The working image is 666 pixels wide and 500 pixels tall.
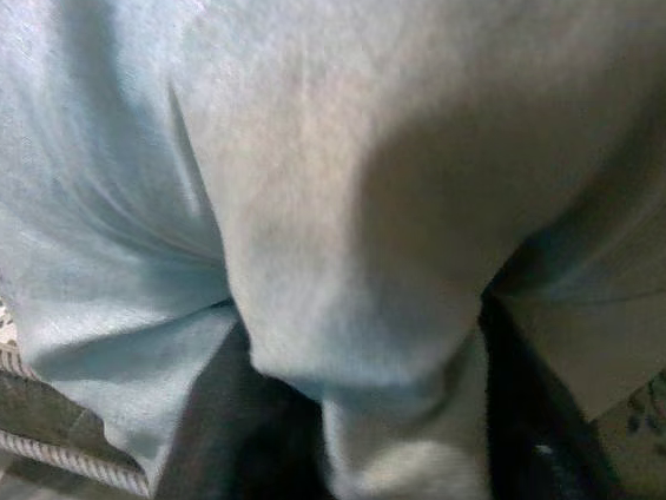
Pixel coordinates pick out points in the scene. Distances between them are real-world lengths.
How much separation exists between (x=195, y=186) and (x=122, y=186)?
14mm

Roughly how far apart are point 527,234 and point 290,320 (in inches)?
1.30

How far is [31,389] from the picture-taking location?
214 mm

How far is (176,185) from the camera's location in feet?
0.218

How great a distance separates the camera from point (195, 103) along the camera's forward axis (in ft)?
0.188

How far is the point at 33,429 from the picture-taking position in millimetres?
223

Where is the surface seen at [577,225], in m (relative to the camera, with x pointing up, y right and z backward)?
(0.003, 0.033, -0.066)

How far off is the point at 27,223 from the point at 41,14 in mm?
48

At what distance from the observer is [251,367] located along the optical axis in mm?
62

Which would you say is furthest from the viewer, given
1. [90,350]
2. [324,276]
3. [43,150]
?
[90,350]

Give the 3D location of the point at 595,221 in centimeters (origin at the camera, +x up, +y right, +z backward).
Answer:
(0.4, 3.5, -6.5)

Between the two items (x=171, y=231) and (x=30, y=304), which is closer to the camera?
(x=171, y=231)

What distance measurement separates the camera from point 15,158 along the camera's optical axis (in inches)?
3.27

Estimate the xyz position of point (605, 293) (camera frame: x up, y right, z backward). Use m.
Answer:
(-0.007, 0.046, -0.083)

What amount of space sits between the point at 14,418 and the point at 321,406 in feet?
0.747

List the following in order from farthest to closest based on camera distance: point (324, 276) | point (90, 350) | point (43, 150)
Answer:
point (90, 350), point (43, 150), point (324, 276)

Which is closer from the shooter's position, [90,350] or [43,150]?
[43,150]

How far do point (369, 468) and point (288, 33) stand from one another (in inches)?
2.06

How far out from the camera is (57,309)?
107mm

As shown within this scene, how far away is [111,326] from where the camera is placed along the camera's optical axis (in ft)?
0.326

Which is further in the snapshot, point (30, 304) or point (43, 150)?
point (30, 304)

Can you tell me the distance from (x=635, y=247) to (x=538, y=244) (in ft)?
0.050

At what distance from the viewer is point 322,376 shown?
2.24 inches
